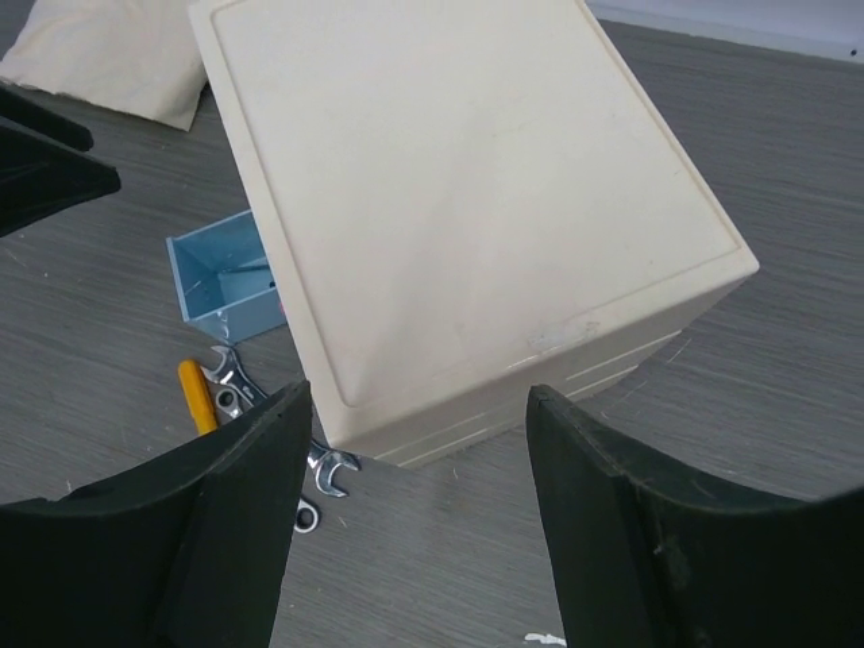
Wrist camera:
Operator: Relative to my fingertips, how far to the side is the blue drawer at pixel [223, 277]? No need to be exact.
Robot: 18 centimetres left or so.
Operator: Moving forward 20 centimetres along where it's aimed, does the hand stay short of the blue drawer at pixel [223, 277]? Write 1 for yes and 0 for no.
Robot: 1
